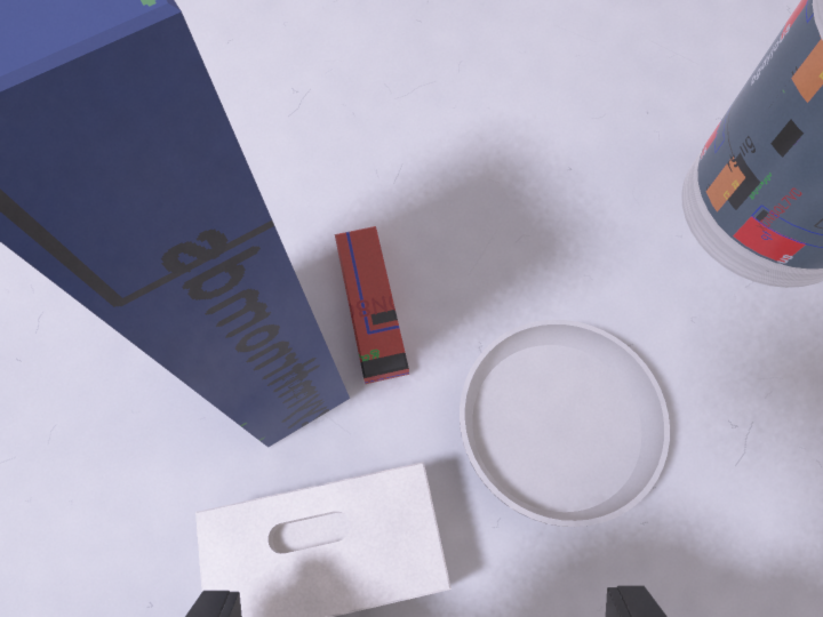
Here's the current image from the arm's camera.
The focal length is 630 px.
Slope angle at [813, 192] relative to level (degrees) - 90°
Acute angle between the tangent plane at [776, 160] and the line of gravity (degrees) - 0°
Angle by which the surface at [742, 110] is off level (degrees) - 90°
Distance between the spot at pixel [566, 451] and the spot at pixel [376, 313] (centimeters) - 7.5 cm
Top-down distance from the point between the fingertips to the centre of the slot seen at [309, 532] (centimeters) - 3.5 cm
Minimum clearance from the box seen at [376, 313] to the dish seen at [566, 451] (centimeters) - 1.9 cm
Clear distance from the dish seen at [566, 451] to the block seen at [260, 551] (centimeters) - 1.3 cm
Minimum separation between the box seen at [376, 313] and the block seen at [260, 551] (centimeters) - 3.2 cm
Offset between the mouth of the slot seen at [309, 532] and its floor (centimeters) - 0.6 cm
